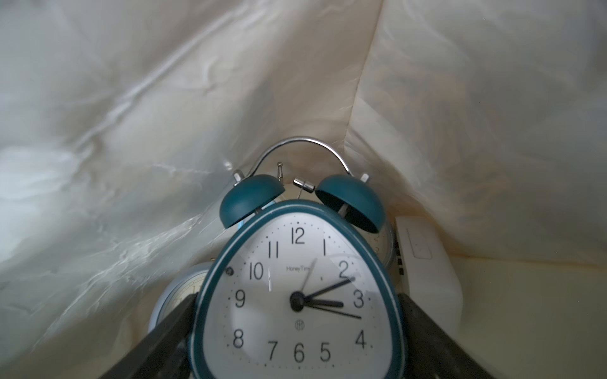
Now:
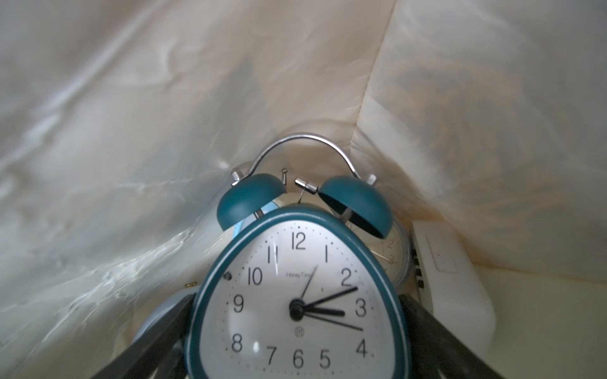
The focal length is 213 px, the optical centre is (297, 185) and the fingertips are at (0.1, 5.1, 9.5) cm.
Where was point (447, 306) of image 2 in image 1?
[421, 287]
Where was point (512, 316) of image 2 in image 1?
[479, 295]
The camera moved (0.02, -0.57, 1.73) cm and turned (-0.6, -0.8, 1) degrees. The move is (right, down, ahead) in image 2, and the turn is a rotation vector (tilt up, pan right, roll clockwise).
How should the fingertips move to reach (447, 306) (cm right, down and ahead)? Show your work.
Match in image 1: (421, 287)
Lens distortion: small
With the camera's turn undone = (421, 287) rotated by (0.6, 0.8, -1) degrees = (426, 283)
Shift in y = 283 - 306 = -23 px
Pixels from centre = 283 - 185 = 98 px
Depth = (focal length * move down - pixels from centre * move ahead) / shift = (213 * (-0.57) - 98 * 1.73) / (-23) = (-121.41 - 169.54) / (-23) = -290.95 / (-23) = 12.7 cm
Right of the camera ≈ 9.0 cm
Down from the camera ≈ 6.8 cm
Offset = (right, down, depth) - fingertips = (9.0, 6.8, 12.7) - (0.1, 5.1, 9.5) = (8.9, 1.7, 3.2) cm
Would closing now pinch that exact spot? no
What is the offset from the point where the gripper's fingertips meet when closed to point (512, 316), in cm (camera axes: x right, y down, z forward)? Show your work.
Match in image 1: (479, 295)
Lens distortion: small
With the camera's turn undone = (479, 295) rotated by (0.6, 0.8, -1) degrees = (485, 290)
Shift in x = 485 - 512 = -27 px
Pixels from centre = 485 - 297 = 188 px
Depth = (focal length * move right - pixels from centre * move ahead) / shift = (213 * 0.02 - 188 * 1.73) / (-27) = (4.26 - 325.24) / (-27) = -320.98 / (-27) = 11.9 cm
Right of the camera ≈ 12.0 cm
Down from the camera ≈ 6.8 cm
Offset = (right, down, depth) - fingertips = (12.0, 6.8, 11.9) - (0.1, 5.1, 9.5) = (11.9, 1.7, 2.4) cm
Would closing now pinch that exact spot? no
